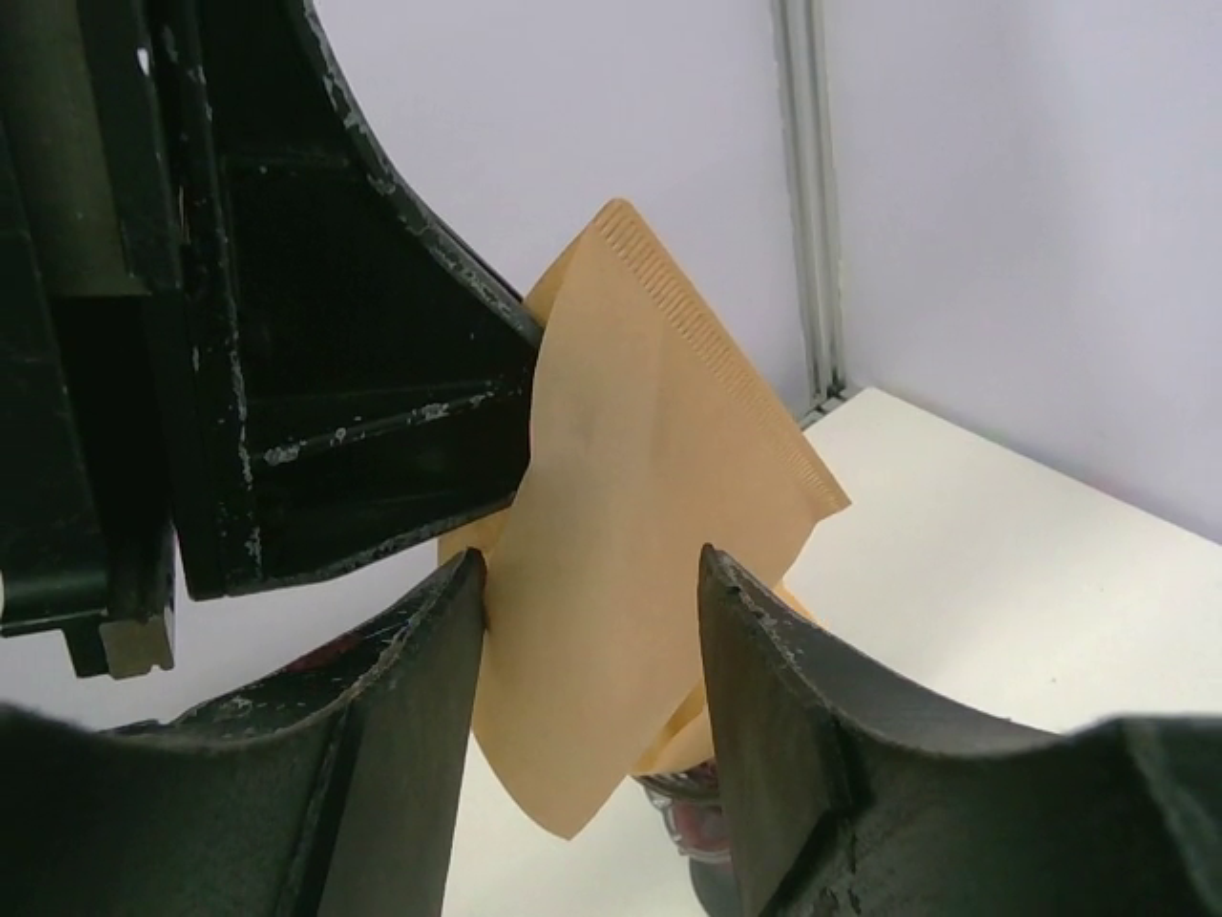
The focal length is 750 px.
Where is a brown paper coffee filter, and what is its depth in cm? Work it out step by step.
Position in the image: (669, 453)
Opposite edges: (490, 763), (725, 330)
Size in the image = √((725 - 490)² + (763 - 330)²) = 493 px
Actual size ≈ 10.6 cm
Depth = focal length × actual size / size in the image = 750 × 10.6 / 493 = 16.1 cm
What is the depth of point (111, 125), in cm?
7.2
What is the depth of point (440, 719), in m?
0.10
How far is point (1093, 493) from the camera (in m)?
0.64
